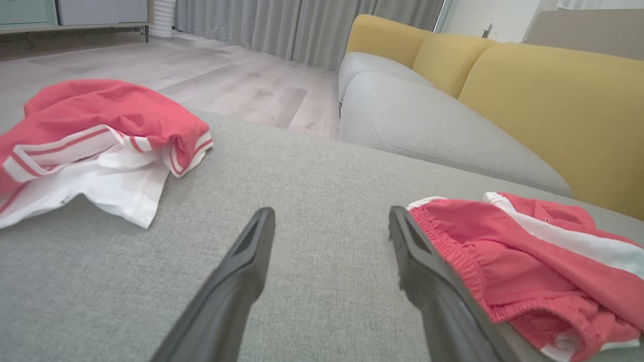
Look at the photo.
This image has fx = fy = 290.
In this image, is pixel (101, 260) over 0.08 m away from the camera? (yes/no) Yes
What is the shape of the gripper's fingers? They are long and narrow with blunt, rounded tips.
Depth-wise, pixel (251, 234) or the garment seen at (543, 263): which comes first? Pixel (251, 234)
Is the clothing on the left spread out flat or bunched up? Bunched up
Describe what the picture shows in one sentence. A gripper with two dark fingers is over a grey fabric surface with a red and white garment on each side, and a grey and yellow sofa stands behind in a room with a wood-look floor.
